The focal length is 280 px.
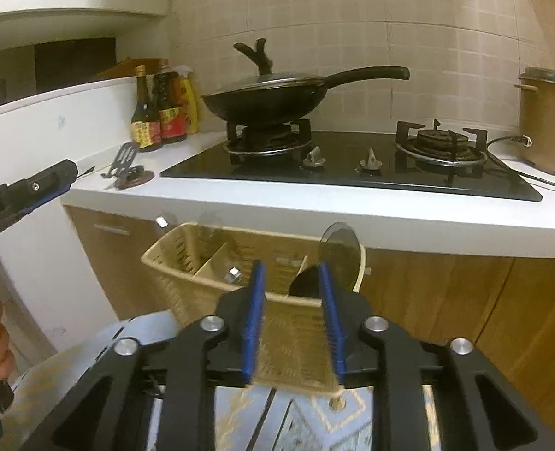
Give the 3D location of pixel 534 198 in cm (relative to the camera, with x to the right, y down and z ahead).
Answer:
(41.9, -3.3, 32.1)

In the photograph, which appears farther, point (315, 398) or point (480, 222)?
point (480, 222)

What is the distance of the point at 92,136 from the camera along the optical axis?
2.264 feet

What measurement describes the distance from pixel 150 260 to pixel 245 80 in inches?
19.31

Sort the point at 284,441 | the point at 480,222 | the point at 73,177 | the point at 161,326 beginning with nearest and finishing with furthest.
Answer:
the point at 73,177
the point at 284,441
the point at 480,222
the point at 161,326

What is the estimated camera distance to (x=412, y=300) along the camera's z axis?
1.341ft

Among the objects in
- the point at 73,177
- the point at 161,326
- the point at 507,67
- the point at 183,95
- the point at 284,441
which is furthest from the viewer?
the point at 183,95

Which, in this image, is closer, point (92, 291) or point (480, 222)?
point (480, 222)

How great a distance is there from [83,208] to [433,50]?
1.080 m

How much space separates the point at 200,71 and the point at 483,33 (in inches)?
39.79

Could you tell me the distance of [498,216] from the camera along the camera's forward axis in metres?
0.301

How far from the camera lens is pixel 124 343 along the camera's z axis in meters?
0.069

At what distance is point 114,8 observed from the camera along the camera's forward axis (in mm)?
606

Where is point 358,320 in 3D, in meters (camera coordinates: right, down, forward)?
(0.025, 0.031, 0.085)

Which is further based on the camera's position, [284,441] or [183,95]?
[183,95]

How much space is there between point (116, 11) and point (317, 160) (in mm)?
860

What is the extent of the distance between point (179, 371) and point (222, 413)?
0.786 ft

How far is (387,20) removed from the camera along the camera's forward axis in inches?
25.55

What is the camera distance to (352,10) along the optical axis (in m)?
0.669

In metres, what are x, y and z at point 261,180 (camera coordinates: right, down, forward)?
(-0.027, -0.075, 0.478)

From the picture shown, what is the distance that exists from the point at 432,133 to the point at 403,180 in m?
0.243

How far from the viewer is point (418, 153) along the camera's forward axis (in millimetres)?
527

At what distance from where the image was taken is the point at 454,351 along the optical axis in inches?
2.46
